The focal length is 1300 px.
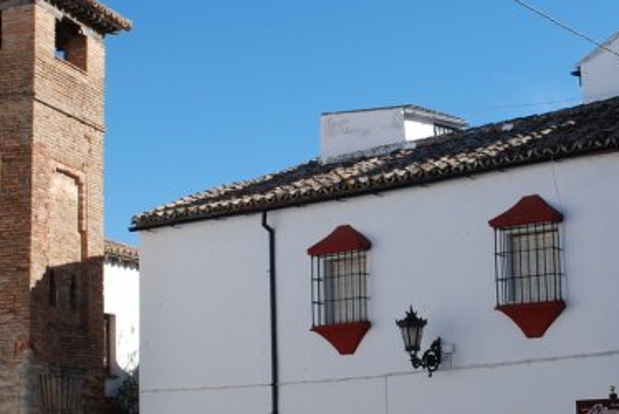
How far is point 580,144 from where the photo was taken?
635 inches

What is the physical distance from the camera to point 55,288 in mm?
22004

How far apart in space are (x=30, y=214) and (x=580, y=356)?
967cm

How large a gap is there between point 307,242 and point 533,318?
408 centimetres

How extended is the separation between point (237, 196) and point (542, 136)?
5.46m

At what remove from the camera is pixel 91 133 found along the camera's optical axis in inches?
930

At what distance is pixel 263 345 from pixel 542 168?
5192mm

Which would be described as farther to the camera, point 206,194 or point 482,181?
point 206,194

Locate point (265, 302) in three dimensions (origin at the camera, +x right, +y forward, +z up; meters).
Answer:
(-0.65, 19.46, -1.41)

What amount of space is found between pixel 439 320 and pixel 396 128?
223 inches

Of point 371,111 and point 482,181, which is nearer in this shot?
point 482,181

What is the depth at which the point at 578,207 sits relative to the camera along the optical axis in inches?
641

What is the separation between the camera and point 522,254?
16.9m

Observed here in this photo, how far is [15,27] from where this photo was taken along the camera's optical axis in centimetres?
2220

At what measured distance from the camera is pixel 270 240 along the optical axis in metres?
19.6

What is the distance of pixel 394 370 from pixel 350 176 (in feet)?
9.95

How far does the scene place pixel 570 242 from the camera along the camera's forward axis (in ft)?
53.5

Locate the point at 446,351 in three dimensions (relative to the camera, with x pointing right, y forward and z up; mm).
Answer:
(1822, 17305, -1932)

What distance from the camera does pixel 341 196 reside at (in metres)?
18.7

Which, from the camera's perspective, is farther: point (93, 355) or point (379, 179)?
point (93, 355)

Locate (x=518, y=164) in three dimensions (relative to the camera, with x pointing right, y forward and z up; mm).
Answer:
(2724, 16829, 549)
